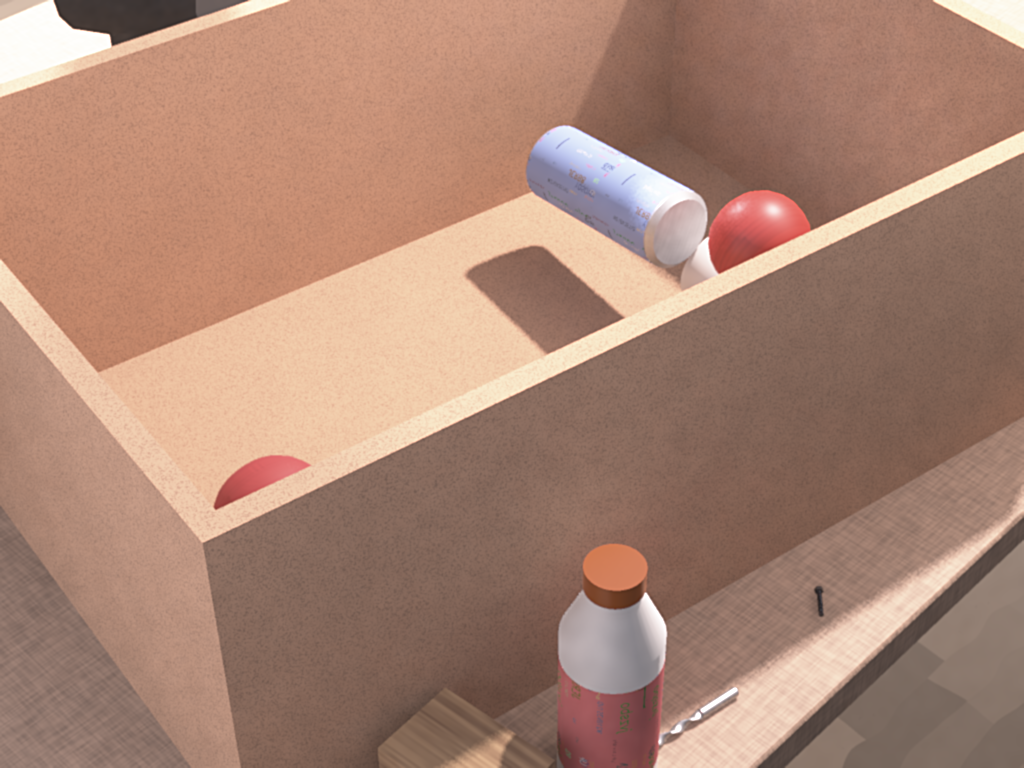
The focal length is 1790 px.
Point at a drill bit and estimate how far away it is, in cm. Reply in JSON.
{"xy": [700, 713], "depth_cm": 95.3}
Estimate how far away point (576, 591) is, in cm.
93.8
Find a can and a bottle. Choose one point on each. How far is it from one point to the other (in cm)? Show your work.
Can: pixel (617, 196), depth ~ 115.7 cm
Bottle: pixel (610, 666), depth ~ 84.5 cm
Offset across the image ~ 25.5 cm
Depth offset = 115.7 - 84.5 = 31.2 cm
Total distance = sqrt(offset across the image**2 + depth offset**2) = sqrt(25.5**2 + 31.2**2) = 40.3 cm
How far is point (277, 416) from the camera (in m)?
1.141
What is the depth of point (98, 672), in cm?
98.3
